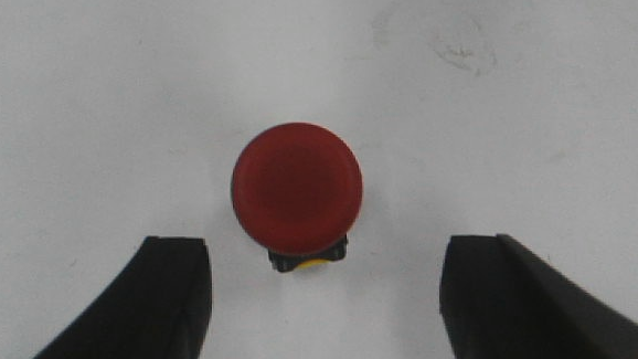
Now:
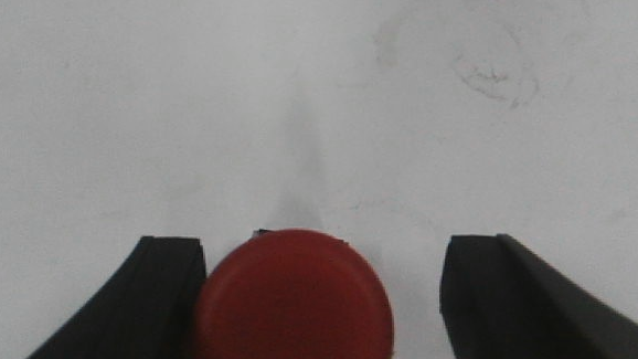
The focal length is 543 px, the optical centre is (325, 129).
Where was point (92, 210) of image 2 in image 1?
[158, 150]
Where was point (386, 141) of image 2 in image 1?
[381, 100]
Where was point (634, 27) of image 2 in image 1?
[568, 16]
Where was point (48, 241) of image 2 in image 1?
[124, 173]
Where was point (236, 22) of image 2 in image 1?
[267, 11]
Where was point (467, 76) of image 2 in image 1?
[442, 53]
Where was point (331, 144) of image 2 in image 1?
[339, 102]
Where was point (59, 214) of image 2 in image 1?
[133, 153]
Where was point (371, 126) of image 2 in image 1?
[370, 89]
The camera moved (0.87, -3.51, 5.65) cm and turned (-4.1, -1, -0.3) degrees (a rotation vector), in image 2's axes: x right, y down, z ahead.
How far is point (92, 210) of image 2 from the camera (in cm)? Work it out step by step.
Same point in image 1: (158, 150)
Lens distortion: small
Without the rotation = (158, 150) rotated by (4.1, 1, 0.3) degrees = (168, 110)
Shift in y = 110 - 210 = -100 px
Pixels from centre = 110 - 129 = -19 px
Depth = (focal length * move down - pixels from centre * move ahead) / shift = (543 * (-3.51) - (-19) * 5.65) / (-100) = (-1905.93 - (-107.35)) / (-100) = -1798.58 / (-100) = 18.0 cm
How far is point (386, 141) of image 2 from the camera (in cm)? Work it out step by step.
Same point in image 1: (381, 100)
Lens distortion: small
Without the rotation = (381, 100) rotated by (4.1, 1, 0.3) degrees = (391, 61)
Shift in y = 61 - 141 = -80 px
Pixels from centre = 61 - 129 = -68 px
Depth = (focal length * move down - pixels from centre * move ahead) / shift = (543 * (-3.51) - (-68) * 5.65) / (-80) = (-1905.93 - (-384.2)) / (-80) = -1521.73 / (-80) = 19.0 cm
